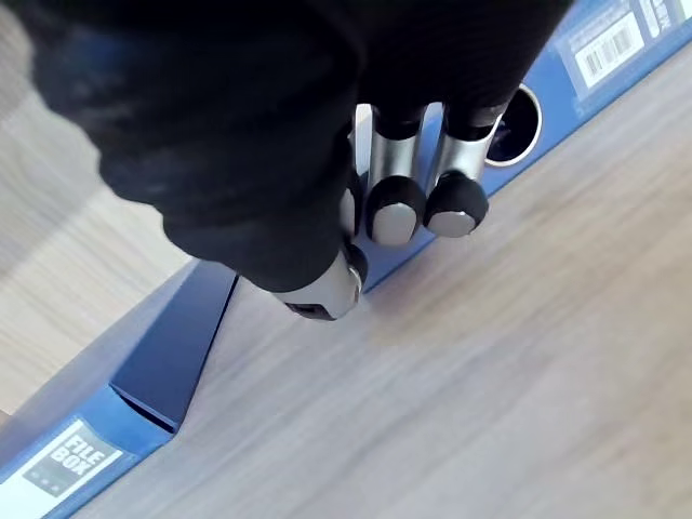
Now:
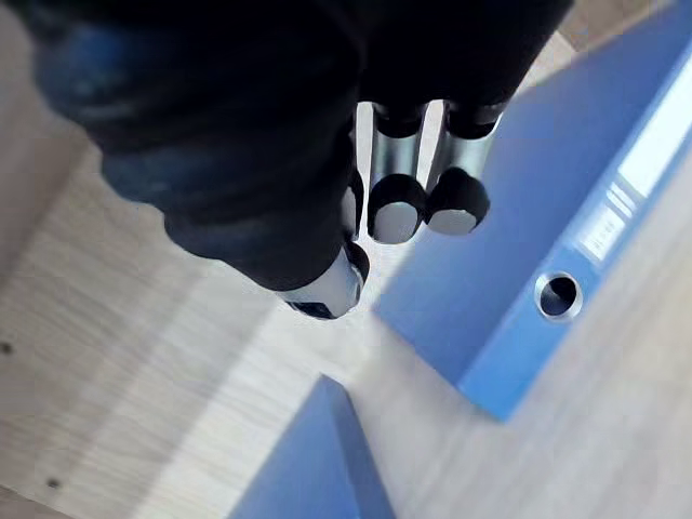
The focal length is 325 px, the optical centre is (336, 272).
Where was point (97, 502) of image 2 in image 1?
out of view
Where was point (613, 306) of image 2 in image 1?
[608, 190]
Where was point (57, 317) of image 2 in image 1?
out of view
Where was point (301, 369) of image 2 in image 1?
hidden
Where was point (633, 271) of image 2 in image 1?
[655, 146]
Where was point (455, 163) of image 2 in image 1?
on the gripper
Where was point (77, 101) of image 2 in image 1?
on the gripper
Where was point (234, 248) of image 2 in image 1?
on the gripper
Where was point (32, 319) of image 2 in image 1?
out of view
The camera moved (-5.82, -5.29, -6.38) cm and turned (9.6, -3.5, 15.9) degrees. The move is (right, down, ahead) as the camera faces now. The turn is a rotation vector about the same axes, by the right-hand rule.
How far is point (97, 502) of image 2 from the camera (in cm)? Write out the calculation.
Match in image 1: out of view, so can't triangulate
Depth by eye ≈ 36.0 cm
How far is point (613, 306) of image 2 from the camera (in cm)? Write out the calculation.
Match in image 1: (608, 190)
Lens distortion: small
Without the rotation = (608, 190) rotated by (-9.6, 3.5, -15.9) degrees = (603, 169)
Shift in y = 169 - 306 = -137 px
Pixels from centre = 169 - 272 = -103 px
Depth = (focal length * move down - pixels from centre * move ahead) / shift = (325 * (-5.29) - (-103) * (-6.38)) / (-137) = (-1719.25 - 657.14) / (-137) = -2376.39 / (-137) = 17.3 cm
